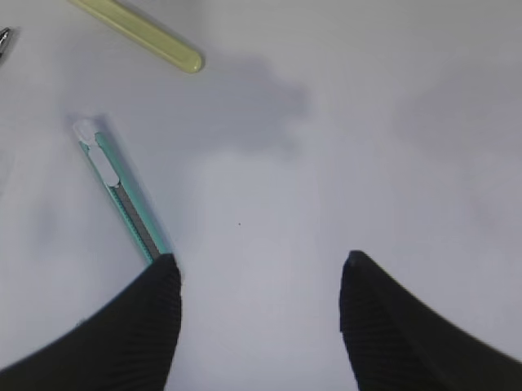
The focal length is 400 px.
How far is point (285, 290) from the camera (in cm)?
28.9
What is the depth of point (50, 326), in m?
0.279
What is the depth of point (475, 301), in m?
0.299
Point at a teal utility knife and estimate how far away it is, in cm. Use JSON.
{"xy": [103, 159], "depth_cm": 26.5}
